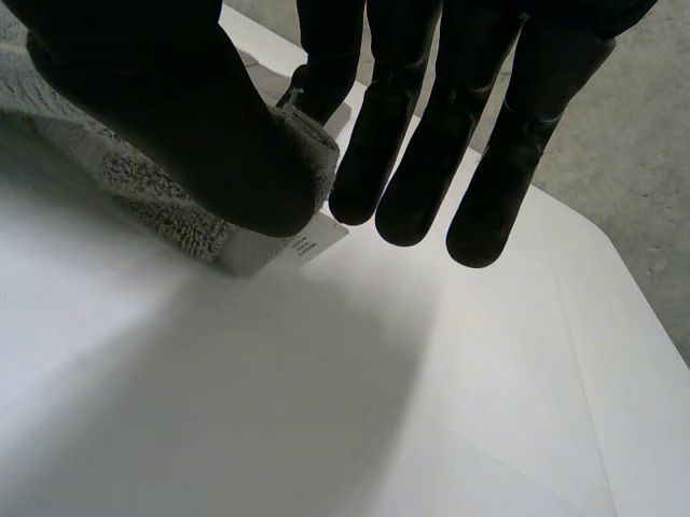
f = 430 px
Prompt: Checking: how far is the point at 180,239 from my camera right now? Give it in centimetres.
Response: 17.0

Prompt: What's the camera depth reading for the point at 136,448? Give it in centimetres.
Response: 10.5

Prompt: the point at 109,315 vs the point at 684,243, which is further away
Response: point at 684,243

